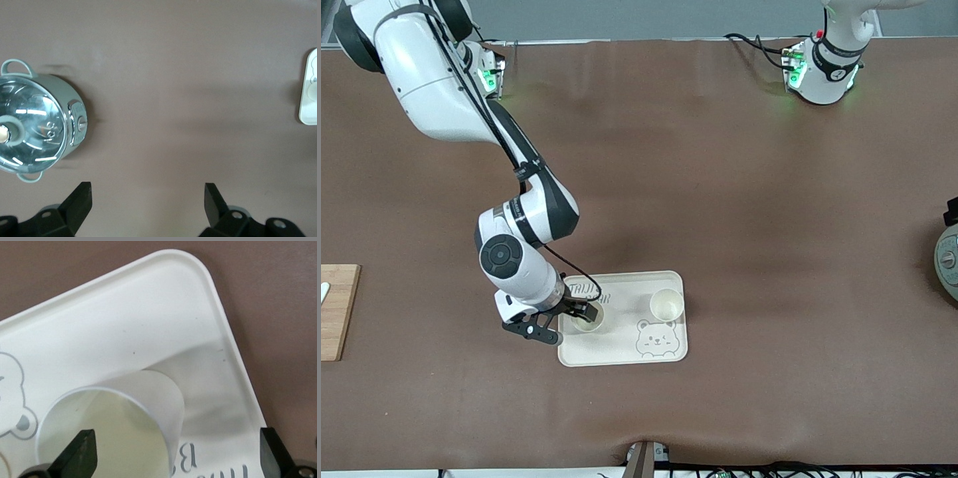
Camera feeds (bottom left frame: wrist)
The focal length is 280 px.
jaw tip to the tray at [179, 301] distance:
9.7 centimeters
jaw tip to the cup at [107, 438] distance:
6.5 centimeters
